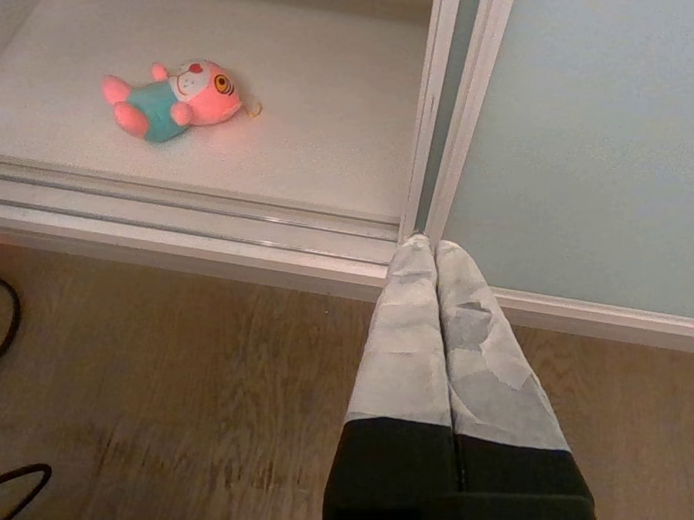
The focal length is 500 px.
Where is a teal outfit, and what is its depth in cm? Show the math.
Position in the image: (154, 99)
Endpoints: (144, 86), (170, 138)
Apparent size = √((170 − 144)² + (138 − 86)²) = 58 px
Actual size ≈ 7.9 cm
Distance from the camera = focal length × actual size ÷ apparent size = 500 × 7.9 ÷ 58 = 68.1 cm
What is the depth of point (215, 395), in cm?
67.7
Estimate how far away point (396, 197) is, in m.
0.74
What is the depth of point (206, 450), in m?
0.65
